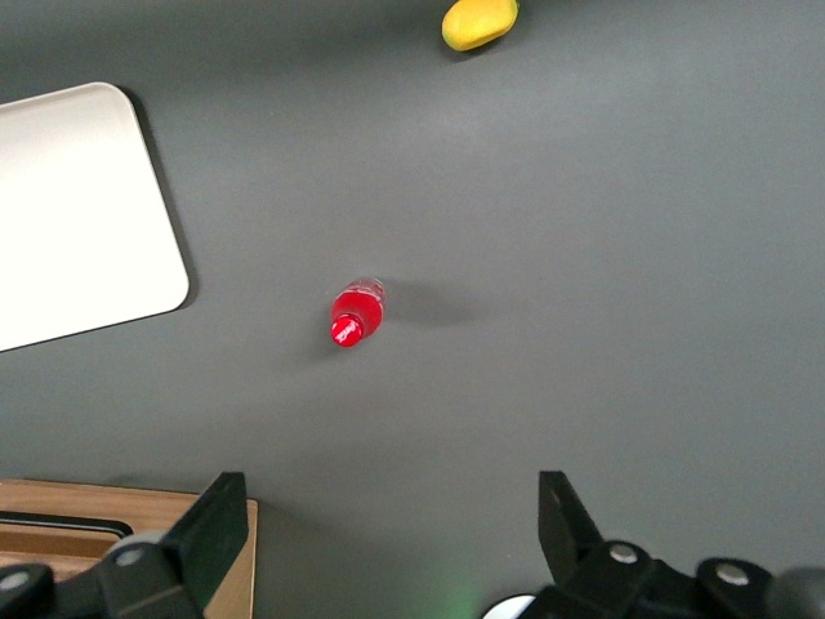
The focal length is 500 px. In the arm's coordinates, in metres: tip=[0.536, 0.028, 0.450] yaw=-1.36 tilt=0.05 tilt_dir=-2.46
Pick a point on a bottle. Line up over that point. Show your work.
Bottle: pixel (356, 312)
Going straight down, the gripper lands at: (403, 289)
Offset right in the image ~ -0.043 m
Offset up in the image ~ -0.003 m
Image right, in the arm's axes = (cos(yaw), sin(yaw)) = (cos(-1.36), sin(-1.36)) = (0.209, -0.978)
Image up, in the arm's axes = (-sin(yaw), cos(yaw)) = (0.978, 0.209)
Move = offset right * image right + offset up * image up = -0.043 * (0.209, -0.978) + (-0.003) * (0.978, 0.209) = (-0.012, 0.041) m
Target = tip + move = (0.536, 0.028) + (-0.012, 0.041) = (0.524, 0.069) m
Distance to move = sqrt((-0.012)**2 + 0.041**2) = 0.043 m
Lined up before moving (within 0.02 m)? 0.043 >= 0.02, so no
